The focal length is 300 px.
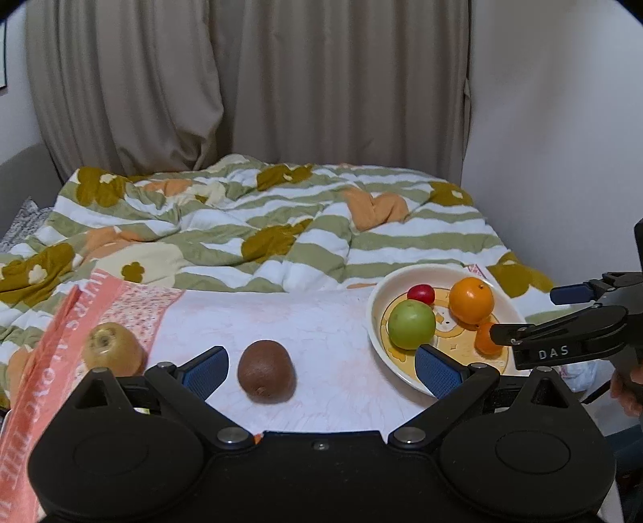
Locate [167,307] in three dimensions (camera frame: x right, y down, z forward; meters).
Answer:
(-0.208, 0.037, 0.369)

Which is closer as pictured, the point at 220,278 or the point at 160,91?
the point at 220,278

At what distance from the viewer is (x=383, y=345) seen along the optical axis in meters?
0.311

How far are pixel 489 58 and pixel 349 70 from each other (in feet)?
1.973

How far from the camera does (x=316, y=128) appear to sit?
4.135 feet

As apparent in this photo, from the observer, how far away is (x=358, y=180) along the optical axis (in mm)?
1113

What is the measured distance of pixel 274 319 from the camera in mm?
355

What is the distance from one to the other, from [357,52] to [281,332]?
1.241 metres

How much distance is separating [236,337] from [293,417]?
119 mm

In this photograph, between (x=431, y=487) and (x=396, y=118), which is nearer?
(x=431, y=487)

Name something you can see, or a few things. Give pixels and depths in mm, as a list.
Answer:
- brown kiwi [267, 371]: 260 mm

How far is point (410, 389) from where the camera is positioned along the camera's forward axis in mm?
282

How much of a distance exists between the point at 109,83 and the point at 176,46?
36.3 cm

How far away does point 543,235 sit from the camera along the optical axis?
768 millimetres

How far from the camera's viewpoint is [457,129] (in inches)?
44.87

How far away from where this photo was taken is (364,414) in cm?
26.4

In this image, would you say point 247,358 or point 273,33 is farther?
point 273,33

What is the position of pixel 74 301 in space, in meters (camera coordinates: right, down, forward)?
(-0.378, 0.032, 0.343)
